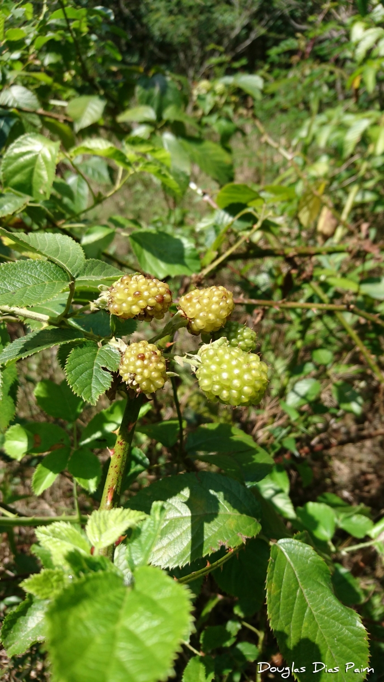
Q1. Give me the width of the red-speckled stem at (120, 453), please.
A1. 0.005m

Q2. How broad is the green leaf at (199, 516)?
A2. 0.027m

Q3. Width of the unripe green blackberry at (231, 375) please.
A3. 0.018m

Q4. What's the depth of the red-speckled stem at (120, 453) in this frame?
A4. 0.132m

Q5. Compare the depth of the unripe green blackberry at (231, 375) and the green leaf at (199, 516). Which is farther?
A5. the green leaf

